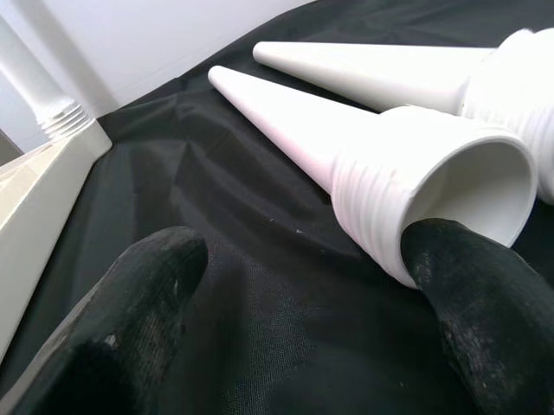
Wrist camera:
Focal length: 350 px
Which sits in front relative to the camera, the spot at (125, 92) or the spot at (470, 347)?
a: the spot at (470, 347)
b: the spot at (125, 92)
a
For this image, determine the depth of the spot at (379, 179).
a: 0.044 m
b: 0.089 m
c: 0.181 m
d: 0.370 m
b
Please determine how far apart the spot at (303, 305) and the spot at (379, 179) are.
a: 0.052 m
b: 0.078 m
a
what depth is the spot at (346, 316) at
a: 0.108 m
b: 0.186 m
c: 0.063 m
d: 0.036 m
a
How much depth separates the spot at (499, 360) from the spot at (340, 386)?
a: 0.029 m
b: 0.057 m
a
